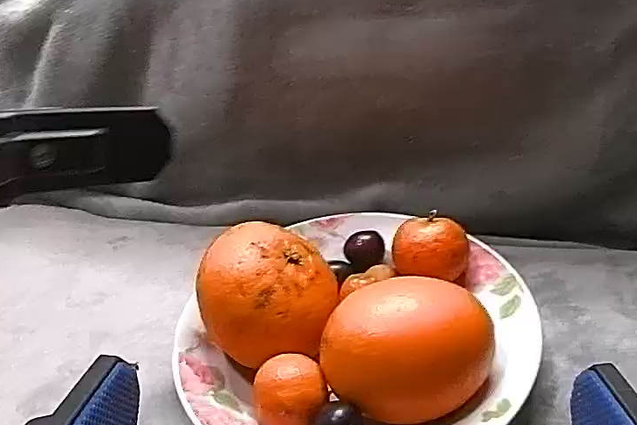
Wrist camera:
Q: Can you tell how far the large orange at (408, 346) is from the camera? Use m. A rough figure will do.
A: 0.21 m
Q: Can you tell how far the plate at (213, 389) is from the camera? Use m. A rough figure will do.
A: 0.24 m
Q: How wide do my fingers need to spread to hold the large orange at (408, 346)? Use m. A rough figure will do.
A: 0.07 m
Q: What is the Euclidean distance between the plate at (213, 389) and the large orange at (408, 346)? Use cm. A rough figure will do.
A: 10 cm
